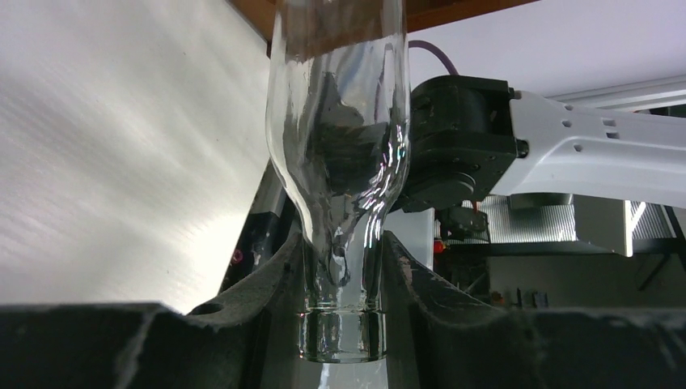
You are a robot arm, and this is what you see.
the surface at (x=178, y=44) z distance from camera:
17.7 centimeters.
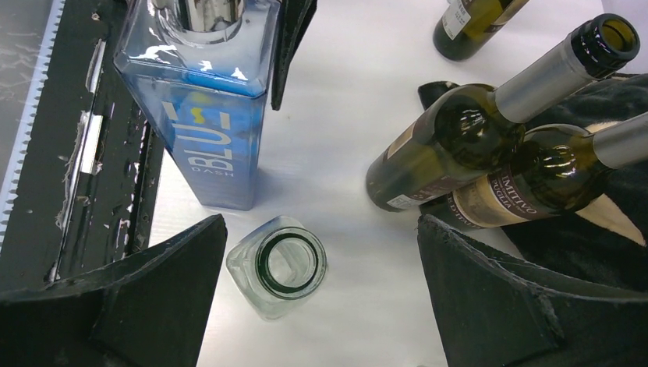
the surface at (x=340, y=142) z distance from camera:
43.8 centimeters.
